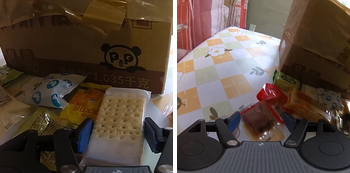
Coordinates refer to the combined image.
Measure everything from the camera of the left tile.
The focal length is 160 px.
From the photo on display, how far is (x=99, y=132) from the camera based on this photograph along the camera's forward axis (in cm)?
12.1

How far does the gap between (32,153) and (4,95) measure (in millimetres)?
155

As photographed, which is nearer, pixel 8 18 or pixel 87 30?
pixel 87 30

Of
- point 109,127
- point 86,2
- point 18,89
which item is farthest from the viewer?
point 18,89

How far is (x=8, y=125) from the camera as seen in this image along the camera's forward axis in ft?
0.58

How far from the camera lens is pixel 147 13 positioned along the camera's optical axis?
13.9 cm

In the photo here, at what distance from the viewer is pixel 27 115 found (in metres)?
0.20

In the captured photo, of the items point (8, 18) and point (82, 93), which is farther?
point (8, 18)

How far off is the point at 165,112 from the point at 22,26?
225 mm

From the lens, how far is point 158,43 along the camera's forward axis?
0.15 m

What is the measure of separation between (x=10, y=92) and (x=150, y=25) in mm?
226

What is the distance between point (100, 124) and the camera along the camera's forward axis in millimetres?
127

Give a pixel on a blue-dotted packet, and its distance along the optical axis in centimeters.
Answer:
[52,91], 18.6 centimeters

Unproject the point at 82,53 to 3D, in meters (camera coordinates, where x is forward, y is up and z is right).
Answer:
(0.203, 0.041, -0.006)

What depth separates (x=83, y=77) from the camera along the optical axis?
0.21 meters

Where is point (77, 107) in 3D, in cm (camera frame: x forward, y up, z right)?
(18.5, -2.3, -1.0)

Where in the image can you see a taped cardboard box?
[83, 22]

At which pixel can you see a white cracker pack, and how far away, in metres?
[120, 118], 0.127 metres

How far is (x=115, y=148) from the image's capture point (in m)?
0.11

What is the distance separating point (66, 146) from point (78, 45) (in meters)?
0.14
